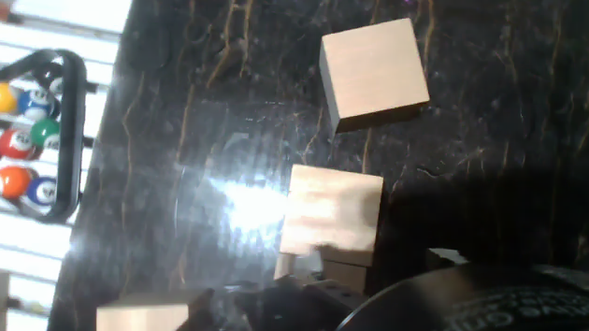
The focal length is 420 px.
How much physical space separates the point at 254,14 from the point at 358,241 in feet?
0.630

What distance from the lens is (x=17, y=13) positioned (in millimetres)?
335

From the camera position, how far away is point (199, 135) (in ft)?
1.091

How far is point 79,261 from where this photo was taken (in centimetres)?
33.2

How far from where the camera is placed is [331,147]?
33.1 centimetres

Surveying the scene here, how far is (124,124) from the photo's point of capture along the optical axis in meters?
0.334

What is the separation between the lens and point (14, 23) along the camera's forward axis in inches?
13.12

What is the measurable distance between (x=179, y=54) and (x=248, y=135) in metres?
0.083

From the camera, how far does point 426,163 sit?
330 millimetres

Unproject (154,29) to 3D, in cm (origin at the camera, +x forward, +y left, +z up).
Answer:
(33.5, 10.9, 10.7)

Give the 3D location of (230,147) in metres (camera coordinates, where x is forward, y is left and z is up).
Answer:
(0.332, 0.050, 0.014)

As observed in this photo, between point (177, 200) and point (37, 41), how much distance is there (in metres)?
0.164

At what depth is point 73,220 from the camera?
332 mm

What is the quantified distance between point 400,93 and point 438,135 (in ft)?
0.248

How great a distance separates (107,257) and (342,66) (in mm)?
230

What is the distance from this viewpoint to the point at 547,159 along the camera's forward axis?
1.080 feet

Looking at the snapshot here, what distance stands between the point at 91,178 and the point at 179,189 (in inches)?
2.70

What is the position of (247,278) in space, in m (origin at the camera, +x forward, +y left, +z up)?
(0.330, 0.037, -0.088)
